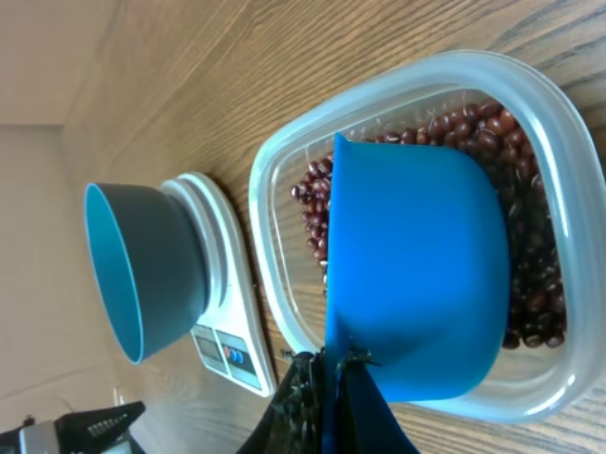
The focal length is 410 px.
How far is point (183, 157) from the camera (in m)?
0.46
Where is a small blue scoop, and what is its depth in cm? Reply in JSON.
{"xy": [419, 259], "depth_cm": 11.0}
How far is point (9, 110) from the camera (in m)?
0.85
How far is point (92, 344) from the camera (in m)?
1.05
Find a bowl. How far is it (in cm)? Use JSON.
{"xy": [537, 380], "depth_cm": 11.8}
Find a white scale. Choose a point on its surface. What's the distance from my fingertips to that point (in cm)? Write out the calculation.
Where the fingertips would meet: pixel (338, 375), depth ≈ 9.5 cm
White scale: pixel (229, 333), depth ≈ 39.7 cm
Forward = object depth − fingertip depth = 39.7 − 9.5 = 30.2 cm
Right of the fingertips ≈ -10.7 cm
Down from the fingertips ≈ 7.1 cm
Straight-line distance = √(forward² + right² + down²) = √(30.2² + (-10.7)² + 7.1²) = 32.8 cm
